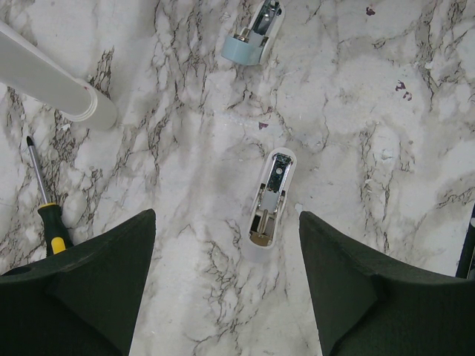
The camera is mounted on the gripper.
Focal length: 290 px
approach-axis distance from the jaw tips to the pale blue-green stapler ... 134 mm
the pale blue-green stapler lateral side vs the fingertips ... right
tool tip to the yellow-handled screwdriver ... 206 mm
